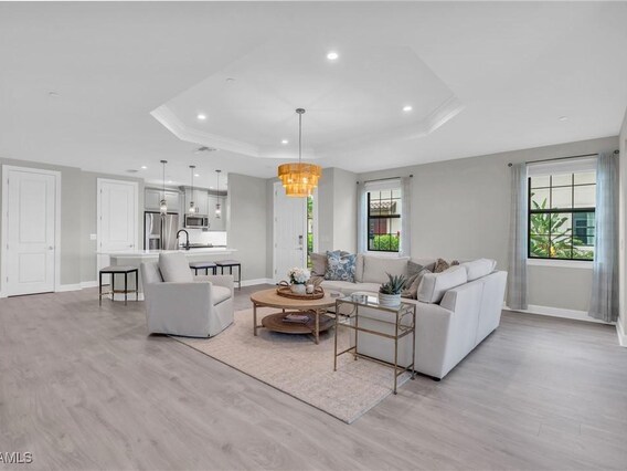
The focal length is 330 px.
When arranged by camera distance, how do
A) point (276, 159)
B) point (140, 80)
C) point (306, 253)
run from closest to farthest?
point (140, 80) → point (276, 159) → point (306, 253)

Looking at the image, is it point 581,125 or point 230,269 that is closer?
point 581,125

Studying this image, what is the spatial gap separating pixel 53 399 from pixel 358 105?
403 cm

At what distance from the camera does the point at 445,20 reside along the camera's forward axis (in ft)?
6.99

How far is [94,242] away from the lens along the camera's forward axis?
7259mm

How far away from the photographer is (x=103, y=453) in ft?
6.06

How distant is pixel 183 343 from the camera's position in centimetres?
362

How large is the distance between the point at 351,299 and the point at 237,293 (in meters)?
4.09

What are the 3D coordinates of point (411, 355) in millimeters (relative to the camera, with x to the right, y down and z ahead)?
(863, 1061, 2921)

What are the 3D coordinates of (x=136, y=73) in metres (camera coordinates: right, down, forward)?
(-1.55, -1.41, 2.84)

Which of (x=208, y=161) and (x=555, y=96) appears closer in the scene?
(x=555, y=96)

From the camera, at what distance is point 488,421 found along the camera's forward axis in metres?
2.21

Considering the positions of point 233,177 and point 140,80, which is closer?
point 140,80

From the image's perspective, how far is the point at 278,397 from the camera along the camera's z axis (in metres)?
2.50

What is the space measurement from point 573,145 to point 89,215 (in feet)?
29.9

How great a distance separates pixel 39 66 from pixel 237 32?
1.84 m

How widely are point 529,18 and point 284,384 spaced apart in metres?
3.11

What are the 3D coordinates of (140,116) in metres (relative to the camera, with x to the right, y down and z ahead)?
(-2.04, -1.40, 3.84)

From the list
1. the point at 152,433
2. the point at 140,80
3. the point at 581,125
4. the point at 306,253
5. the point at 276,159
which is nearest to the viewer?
the point at 152,433

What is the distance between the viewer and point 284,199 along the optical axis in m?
7.66

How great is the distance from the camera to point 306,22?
2.16 m

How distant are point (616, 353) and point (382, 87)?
3728mm

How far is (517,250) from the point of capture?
5.25 m
